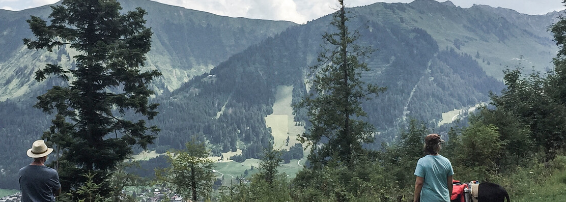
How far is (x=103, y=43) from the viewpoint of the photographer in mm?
26719

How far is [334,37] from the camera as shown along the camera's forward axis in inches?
1455

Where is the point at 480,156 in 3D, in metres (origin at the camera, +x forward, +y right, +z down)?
(25.86, 9.74, 2.78)

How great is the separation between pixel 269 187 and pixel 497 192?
11491 millimetres

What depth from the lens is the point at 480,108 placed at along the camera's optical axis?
113 ft

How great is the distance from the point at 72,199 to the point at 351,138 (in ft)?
68.3

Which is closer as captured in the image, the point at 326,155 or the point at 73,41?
the point at 73,41

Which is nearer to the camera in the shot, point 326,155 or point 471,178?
point 471,178

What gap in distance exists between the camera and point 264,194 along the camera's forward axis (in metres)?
19.9

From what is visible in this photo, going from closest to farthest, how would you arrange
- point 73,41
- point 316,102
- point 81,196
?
point 81,196
point 73,41
point 316,102

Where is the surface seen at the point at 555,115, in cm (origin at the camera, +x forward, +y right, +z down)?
(3132, 1603, 91)

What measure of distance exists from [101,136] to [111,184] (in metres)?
5.89

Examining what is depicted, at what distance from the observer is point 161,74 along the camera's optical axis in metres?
31.1

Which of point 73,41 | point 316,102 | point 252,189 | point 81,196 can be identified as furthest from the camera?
point 316,102

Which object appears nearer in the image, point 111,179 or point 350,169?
point 111,179

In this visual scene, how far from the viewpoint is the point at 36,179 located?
324 inches

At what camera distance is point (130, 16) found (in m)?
29.6

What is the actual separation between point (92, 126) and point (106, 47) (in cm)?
448

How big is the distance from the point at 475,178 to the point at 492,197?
14255 mm

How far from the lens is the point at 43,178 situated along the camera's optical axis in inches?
325

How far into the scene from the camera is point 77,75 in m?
27.0

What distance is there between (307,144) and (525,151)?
14491 mm

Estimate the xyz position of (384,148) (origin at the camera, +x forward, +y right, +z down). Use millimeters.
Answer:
(39008, 7597, 3675)
